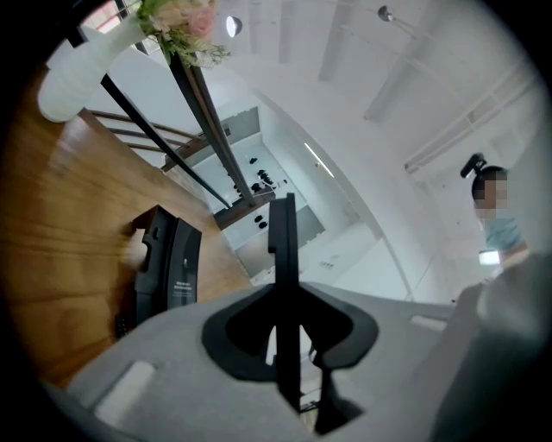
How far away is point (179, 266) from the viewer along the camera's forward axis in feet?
0.718

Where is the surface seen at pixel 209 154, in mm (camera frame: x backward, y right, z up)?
(-3435, -2221, 2062)

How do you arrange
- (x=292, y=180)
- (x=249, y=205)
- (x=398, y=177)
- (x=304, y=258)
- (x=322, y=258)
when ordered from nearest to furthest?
(x=249, y=205) < (x=398, y=177) < (x=322, y=258) < (x=304, y=258) < (x=292, y=180)

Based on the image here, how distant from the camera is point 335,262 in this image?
2087 millimetres

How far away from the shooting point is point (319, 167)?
3725 millimetres

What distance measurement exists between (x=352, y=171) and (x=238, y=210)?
5.633ft

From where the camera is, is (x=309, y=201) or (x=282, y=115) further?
(x=309, y=201)

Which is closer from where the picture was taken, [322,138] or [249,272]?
[322,138]

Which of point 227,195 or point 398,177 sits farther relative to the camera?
point 227,195

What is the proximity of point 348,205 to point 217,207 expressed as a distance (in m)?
4.039

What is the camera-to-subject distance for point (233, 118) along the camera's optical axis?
285.5cm

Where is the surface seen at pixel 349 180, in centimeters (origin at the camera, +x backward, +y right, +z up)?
(-172.8, 98.9, 58.9)

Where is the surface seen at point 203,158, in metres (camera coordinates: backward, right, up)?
(-3.424, -2.412, 1.934)

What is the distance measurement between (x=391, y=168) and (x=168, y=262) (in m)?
2.946

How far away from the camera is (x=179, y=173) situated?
8.595ft

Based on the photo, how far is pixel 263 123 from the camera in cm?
352.9

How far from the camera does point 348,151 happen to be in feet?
6.046

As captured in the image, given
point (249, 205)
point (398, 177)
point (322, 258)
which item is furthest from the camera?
point (322, 258)

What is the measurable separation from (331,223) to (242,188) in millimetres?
3408

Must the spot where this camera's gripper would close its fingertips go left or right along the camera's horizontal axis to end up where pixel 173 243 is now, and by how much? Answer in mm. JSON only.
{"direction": "left", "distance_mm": 228}

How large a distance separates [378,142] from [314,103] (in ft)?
4.846

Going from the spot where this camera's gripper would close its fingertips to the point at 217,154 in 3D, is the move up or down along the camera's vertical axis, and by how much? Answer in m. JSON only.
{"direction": "up", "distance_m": 0.416}

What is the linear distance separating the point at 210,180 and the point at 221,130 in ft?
12.683

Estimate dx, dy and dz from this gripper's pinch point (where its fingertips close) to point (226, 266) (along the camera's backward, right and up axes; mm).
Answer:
(-480, -278, -167)

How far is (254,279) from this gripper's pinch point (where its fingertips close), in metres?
3.609

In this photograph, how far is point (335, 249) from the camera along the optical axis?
274.1 cm

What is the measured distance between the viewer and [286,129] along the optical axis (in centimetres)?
374.7
